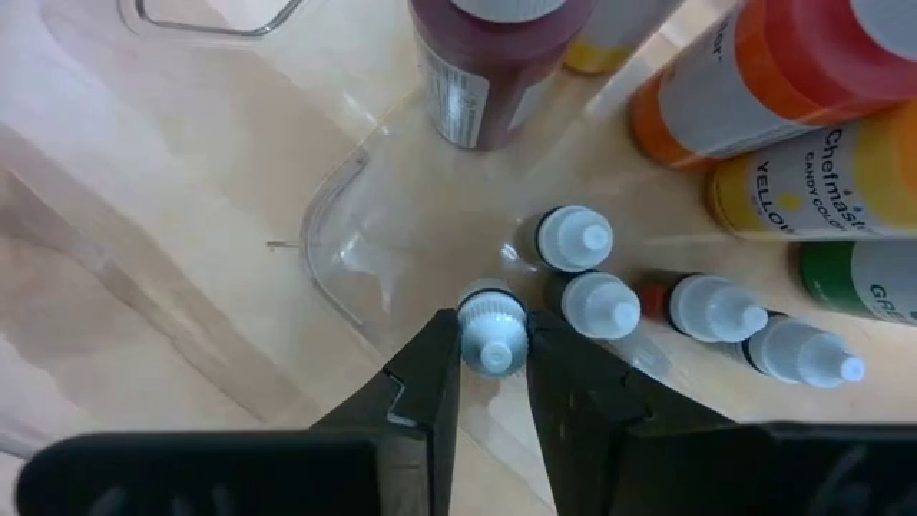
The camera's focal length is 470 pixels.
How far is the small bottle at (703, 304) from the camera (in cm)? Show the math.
True size ~ 1.8 cm
Edges: (703, 275), (703, 341)
Size in the image = 341 - 275 = 66 px
Depth = focal length * true size / size in the image = 470 * 1.8 / 66 = 12.8 cm
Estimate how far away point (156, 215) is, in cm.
16.0
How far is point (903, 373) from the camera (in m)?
0.163
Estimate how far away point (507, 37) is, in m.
0.079
